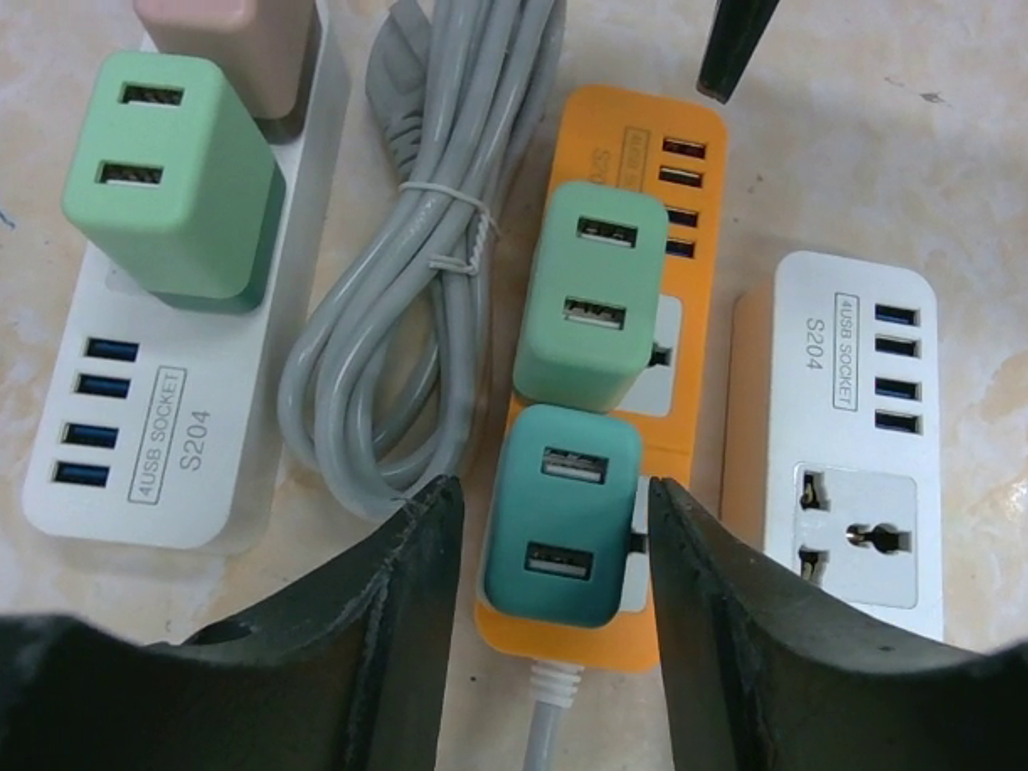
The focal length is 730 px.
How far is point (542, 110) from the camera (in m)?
0.221
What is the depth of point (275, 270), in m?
0.186
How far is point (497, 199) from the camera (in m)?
0.212
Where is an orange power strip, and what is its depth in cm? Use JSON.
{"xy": [643, 143], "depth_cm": 20.5}
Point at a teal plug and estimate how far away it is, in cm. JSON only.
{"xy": [569, 467], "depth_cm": 13.6}
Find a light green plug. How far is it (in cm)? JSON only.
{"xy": [172, 197], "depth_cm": 13.9}
